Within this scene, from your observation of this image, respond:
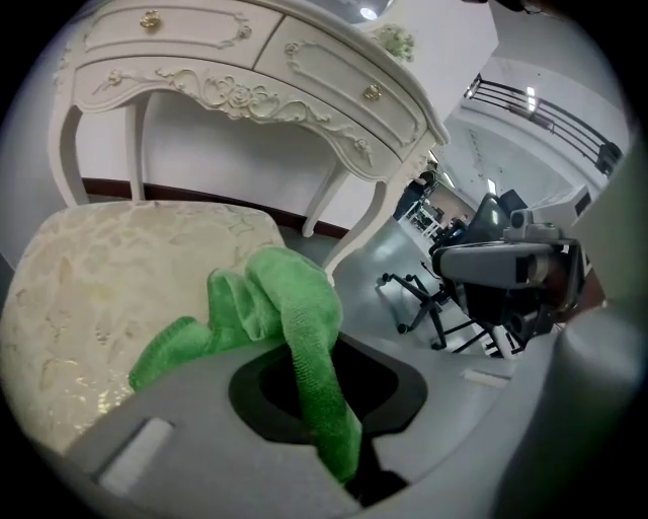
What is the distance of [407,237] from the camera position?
233.6 cm

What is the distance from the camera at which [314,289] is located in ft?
0.321

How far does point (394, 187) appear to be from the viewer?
41.4 cm

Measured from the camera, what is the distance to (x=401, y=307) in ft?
3.284

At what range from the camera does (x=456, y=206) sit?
5.167 m

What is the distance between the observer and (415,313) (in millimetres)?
1038

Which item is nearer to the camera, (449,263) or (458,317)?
(449,263)

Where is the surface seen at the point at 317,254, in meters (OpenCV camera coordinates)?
(-0.035, -0.008, 0.932)

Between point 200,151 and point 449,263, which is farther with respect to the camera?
point 200,151

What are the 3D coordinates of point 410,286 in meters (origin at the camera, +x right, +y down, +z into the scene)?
(0.616, 0.213, 0.980)

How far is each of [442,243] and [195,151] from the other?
1446mm

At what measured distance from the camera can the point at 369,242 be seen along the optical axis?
1.421 m

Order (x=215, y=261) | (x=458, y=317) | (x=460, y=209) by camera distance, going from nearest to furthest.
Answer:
(x=215, y=261) → (x=458, y=317) → (x=460, y=209)

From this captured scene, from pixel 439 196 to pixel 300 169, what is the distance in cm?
749.0

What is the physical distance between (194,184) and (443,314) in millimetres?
2243

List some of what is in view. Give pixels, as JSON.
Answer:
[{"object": "white carved dressing table", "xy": [252, 71]}, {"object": "cloth", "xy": [273, 304]}, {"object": "seat", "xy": [101, 293]}]

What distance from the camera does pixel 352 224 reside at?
1.106 metres

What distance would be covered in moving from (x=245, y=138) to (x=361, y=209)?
2.626 ft
